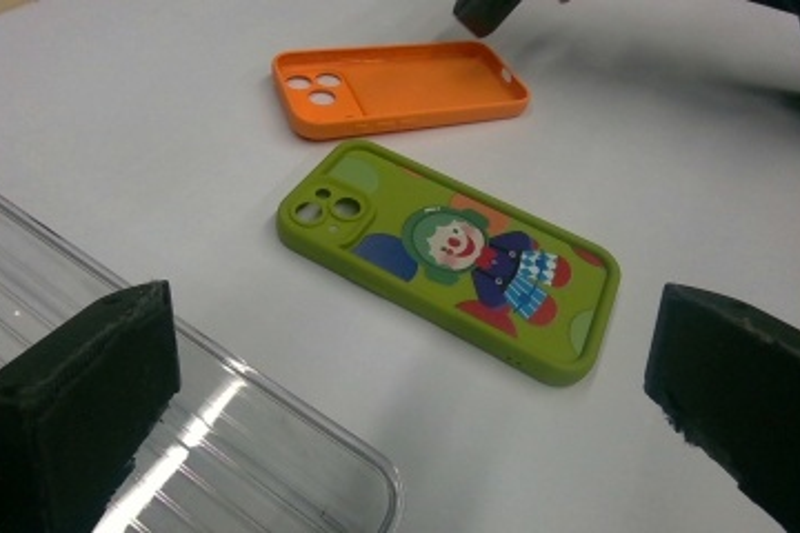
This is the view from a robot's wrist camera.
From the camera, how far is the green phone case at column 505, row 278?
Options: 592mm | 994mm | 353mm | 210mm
210mm
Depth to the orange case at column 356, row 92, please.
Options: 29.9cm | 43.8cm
29.9cm
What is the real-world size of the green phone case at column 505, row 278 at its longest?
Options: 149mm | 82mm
149mm
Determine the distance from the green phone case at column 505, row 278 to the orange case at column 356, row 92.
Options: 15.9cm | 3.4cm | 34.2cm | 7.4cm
15.9cm
